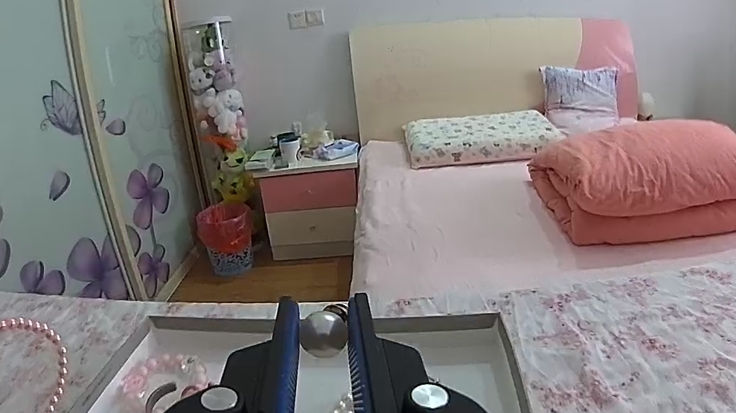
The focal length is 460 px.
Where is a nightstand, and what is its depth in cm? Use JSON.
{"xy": [309, 199], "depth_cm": 207.1}
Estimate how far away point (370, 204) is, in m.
1.548
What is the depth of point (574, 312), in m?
0.386
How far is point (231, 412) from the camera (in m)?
0.071
